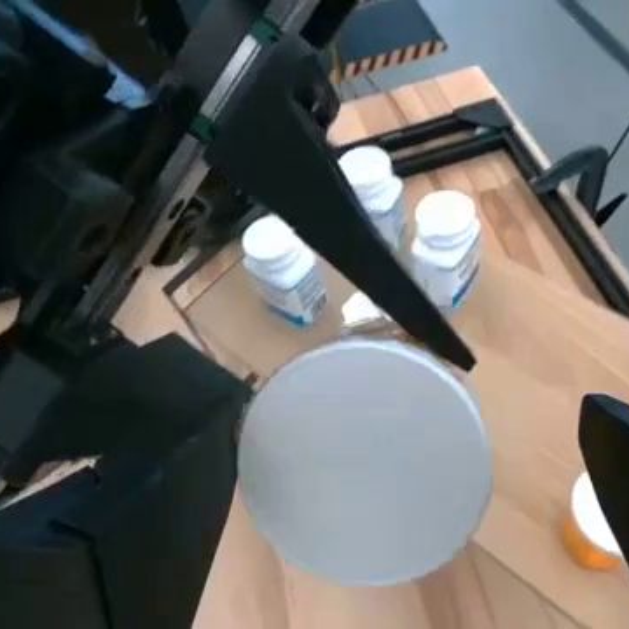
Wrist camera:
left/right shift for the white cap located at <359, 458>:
left by 0.011 metres
